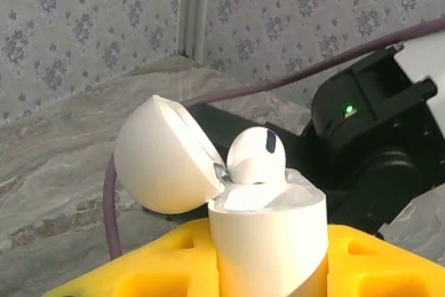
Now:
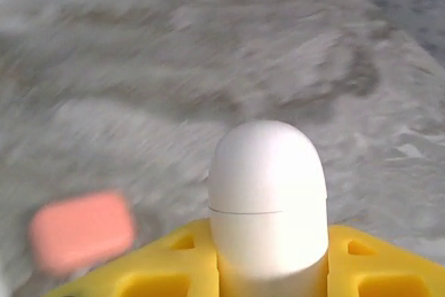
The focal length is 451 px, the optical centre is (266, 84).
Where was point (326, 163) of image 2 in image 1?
hidden
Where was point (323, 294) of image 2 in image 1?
moved
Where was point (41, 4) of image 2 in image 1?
out of view
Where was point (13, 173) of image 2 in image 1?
out of view
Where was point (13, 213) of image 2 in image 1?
out of view
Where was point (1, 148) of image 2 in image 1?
out of view
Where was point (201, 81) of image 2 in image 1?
hidden
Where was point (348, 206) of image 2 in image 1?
out of view
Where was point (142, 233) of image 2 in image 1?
out of view
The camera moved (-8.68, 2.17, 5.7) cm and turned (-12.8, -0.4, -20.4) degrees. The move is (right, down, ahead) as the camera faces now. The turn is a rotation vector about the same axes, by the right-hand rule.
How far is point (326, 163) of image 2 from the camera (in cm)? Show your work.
In image 1: hidden, so can't triangulate
Depth ≈ 44.0 cm
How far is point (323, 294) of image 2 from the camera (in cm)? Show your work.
In image 1: it moved, so can't triangulate
Depth ≈ 7.6 cm
